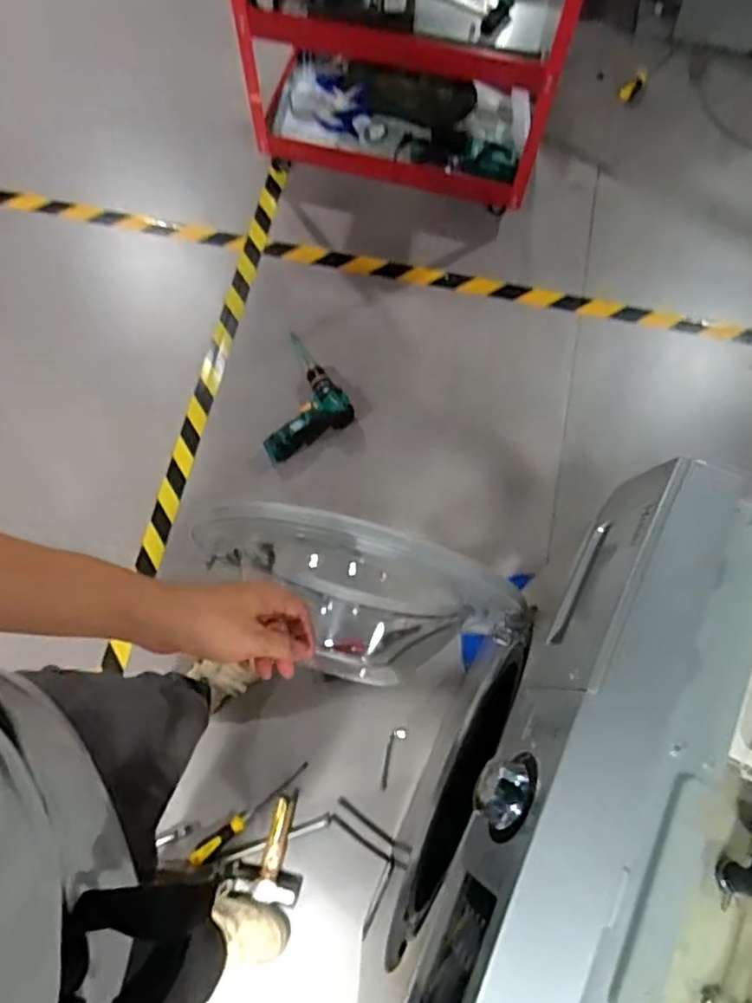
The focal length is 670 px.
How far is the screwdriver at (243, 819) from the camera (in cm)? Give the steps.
Edges: (195, 867), (306, 761)
True size across the view ≈ 27.0 cm
Size in pixels = √((306 − 195)² + (867 − 761)²) = 153 px
Distance = focal length × true size ÷ size in pixels = 670 × 27.0 ÷ 153 = 118.2 cm
